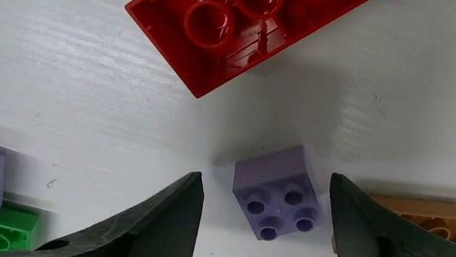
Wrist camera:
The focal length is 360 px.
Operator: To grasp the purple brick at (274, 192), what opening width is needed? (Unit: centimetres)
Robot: 2.9 centimetres
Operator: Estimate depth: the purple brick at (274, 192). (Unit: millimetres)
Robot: 142 millimetres
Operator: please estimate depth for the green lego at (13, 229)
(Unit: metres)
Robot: 0.160 metres
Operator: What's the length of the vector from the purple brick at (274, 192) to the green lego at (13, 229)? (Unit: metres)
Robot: 0.122 metres
